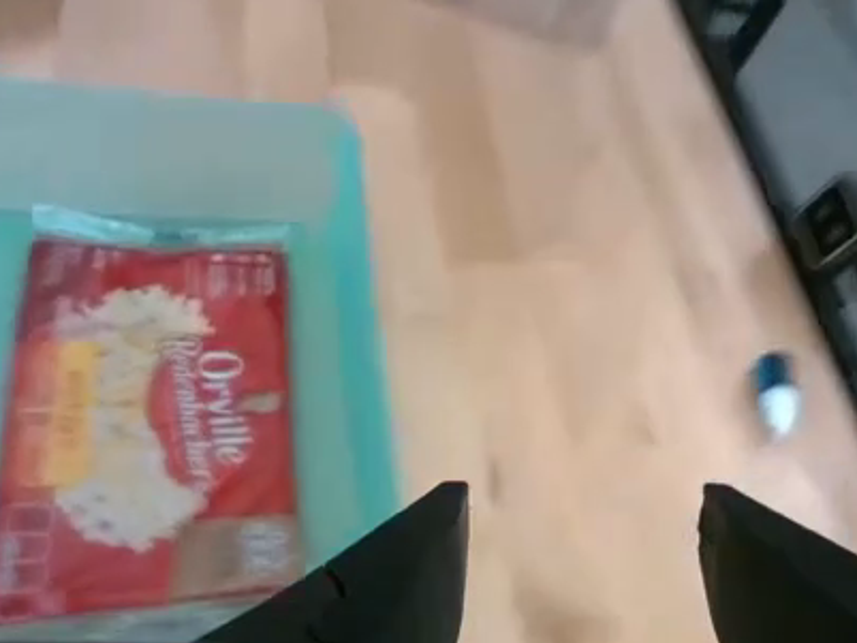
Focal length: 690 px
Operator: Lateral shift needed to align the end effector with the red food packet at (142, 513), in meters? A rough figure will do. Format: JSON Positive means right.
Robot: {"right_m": -0.15}
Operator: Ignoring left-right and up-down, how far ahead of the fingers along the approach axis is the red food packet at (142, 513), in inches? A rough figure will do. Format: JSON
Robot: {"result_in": 5}
